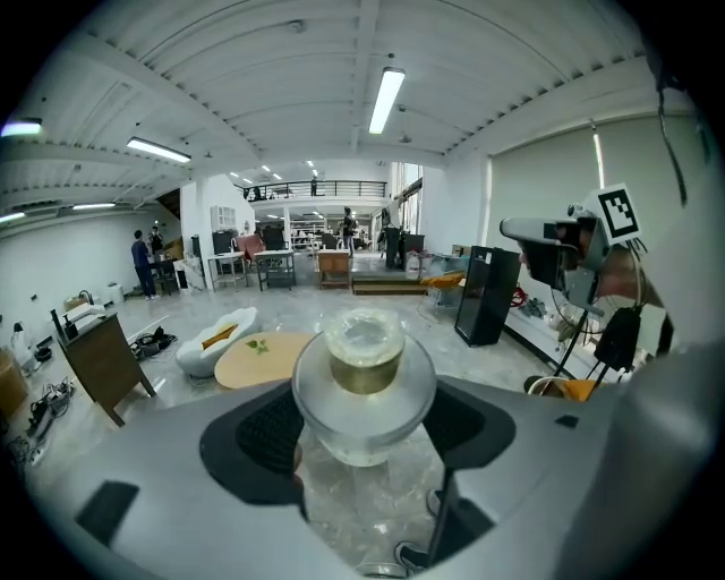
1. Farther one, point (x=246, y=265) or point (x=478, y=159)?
Point (x=246, y=265).
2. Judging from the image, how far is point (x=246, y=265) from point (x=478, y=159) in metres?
5.48 m.
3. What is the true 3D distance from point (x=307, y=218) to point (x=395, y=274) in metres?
6.42 m.
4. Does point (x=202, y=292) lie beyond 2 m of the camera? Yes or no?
Yes.
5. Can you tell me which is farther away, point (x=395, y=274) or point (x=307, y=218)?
Point (x=307, y=218).
